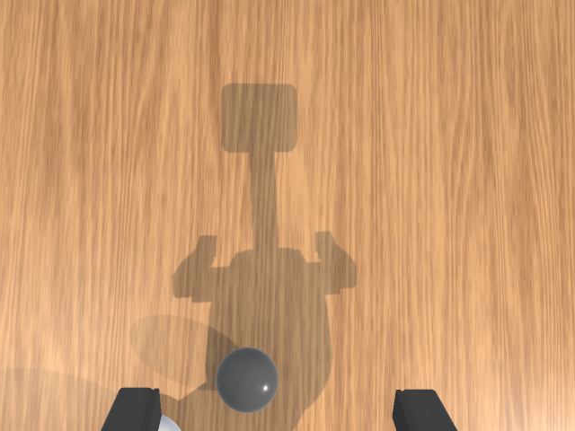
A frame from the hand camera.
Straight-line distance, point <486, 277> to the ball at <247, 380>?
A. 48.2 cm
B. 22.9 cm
B
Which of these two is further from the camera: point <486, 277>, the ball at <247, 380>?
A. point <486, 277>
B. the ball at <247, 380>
A
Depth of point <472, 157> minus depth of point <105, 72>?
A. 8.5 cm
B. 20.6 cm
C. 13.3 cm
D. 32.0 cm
A
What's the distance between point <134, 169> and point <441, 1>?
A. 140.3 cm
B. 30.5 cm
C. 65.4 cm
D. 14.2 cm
B
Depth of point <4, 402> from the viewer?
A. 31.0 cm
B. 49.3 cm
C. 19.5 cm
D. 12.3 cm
A
